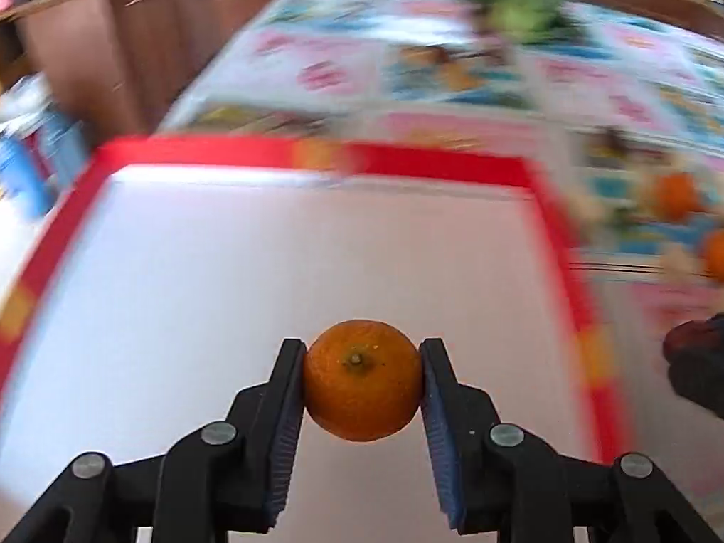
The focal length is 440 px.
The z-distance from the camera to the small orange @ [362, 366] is 10.4 centimeters.
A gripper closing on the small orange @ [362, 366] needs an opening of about 3.0 centimeters.
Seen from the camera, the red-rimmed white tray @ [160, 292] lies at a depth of 19.7 centimeters.
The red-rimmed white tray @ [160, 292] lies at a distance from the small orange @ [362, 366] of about 13.6 centimeters.
